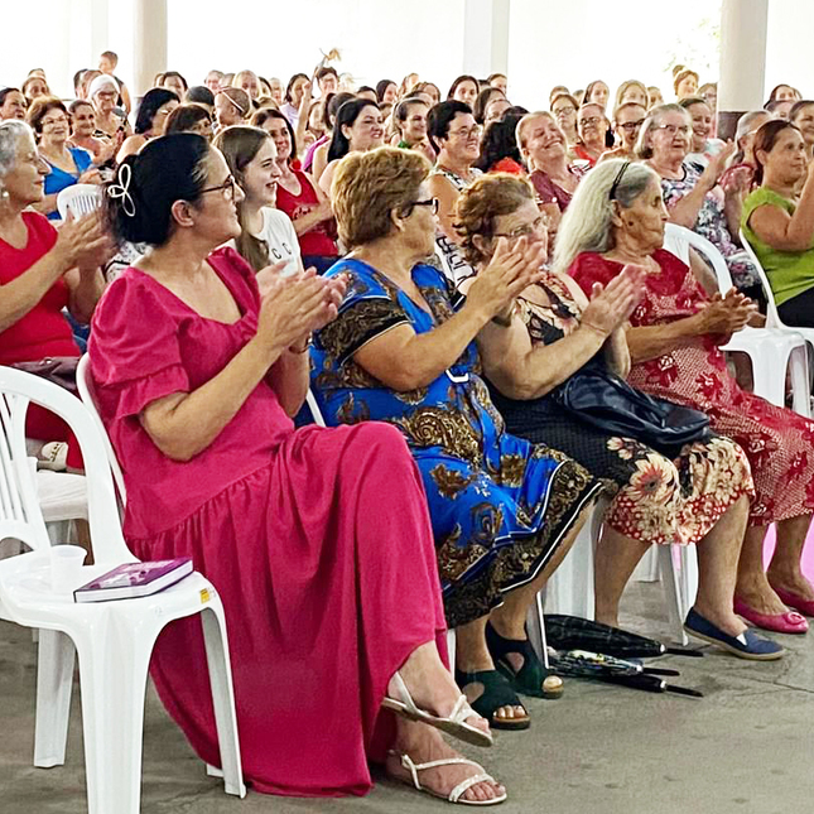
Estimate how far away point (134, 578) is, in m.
2.889
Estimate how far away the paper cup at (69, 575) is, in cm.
299.4
